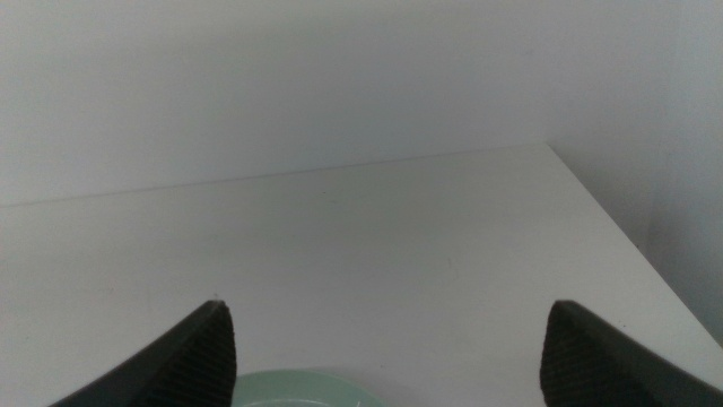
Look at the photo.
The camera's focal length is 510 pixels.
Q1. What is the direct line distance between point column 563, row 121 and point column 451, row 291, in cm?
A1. 33.1

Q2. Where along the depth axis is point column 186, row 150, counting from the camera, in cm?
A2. 64.2

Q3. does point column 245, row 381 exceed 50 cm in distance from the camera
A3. no

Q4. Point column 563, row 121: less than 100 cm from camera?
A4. yes

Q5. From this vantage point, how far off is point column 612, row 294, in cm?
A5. 38.1

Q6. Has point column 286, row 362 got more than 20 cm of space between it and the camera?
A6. yes

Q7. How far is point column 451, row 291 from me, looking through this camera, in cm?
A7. 40.7

